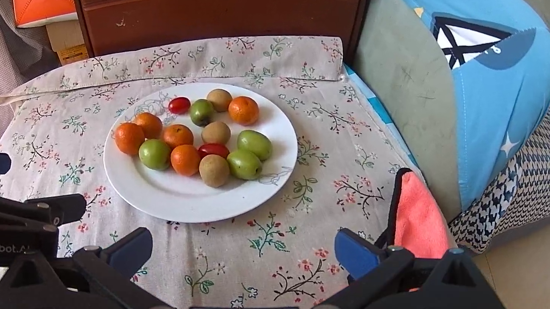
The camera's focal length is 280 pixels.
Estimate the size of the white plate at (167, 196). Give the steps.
True size ≈ 19.9 cm
Opposite edges: (103, 152), (297, 152)
Size in the image = 297 − 103 = 194 px
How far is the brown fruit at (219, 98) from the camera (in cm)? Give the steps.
True size ≈ 2.7 cm
Opposite edges: (213, 90), (227, 108)
Size in the image = √((227 − 213)² + (108 − 90)²) = 23 px
Depth = focal length × true size / size in the image = 280 × 2.7 / 23 = 32.9 cm
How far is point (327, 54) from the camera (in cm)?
38.8
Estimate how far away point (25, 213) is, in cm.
10.9
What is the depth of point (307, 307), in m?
0.20
